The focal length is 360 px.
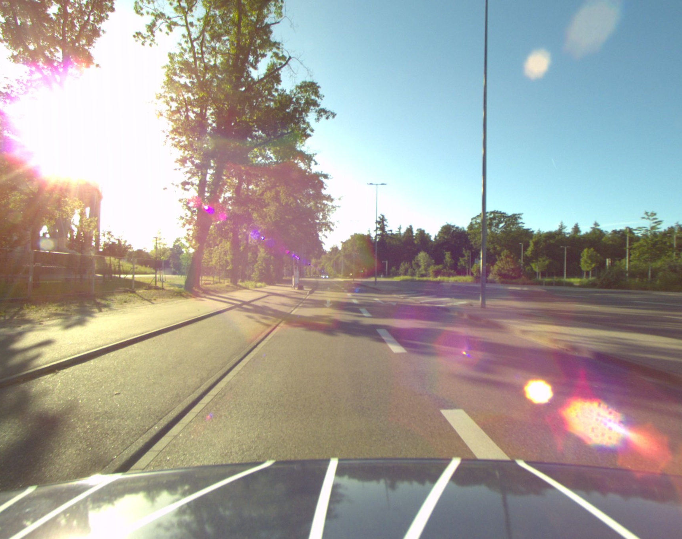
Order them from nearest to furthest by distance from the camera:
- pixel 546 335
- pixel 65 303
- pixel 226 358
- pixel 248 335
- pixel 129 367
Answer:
pixel 129 367, pixel 226 358, pixel 546 335, pixel 248 335, pixel 65 303

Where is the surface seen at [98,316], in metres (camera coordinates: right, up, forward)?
(-7.68, -1.49, 11.24)

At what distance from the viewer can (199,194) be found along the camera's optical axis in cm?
2088

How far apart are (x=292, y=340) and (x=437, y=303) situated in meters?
10.9

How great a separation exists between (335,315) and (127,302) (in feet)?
29.7

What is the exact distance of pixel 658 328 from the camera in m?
10.1

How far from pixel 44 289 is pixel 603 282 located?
41.6 meters

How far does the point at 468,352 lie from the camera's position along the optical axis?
24.3 ft

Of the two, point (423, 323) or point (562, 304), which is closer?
point (423, 323)

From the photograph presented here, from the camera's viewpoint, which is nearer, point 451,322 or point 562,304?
point 451,322

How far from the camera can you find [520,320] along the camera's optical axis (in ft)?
36.3

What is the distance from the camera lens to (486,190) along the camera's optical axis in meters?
13.8

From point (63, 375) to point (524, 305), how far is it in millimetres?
17193

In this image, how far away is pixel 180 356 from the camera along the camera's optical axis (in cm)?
710

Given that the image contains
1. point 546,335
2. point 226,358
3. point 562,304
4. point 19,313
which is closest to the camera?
point 226,358

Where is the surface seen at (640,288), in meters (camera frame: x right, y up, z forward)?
(23.53, -1.49, 28.87)

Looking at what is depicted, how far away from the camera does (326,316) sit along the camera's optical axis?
45.8 ft

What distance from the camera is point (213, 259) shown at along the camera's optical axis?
71.8 m

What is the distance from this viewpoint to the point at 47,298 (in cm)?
1623

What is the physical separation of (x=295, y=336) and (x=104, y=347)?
443 cm

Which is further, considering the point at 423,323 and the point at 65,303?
the point at 65,303

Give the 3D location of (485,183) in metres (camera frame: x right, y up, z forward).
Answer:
(5.40, 3.20, 13.72)

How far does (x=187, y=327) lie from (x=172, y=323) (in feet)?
1.81
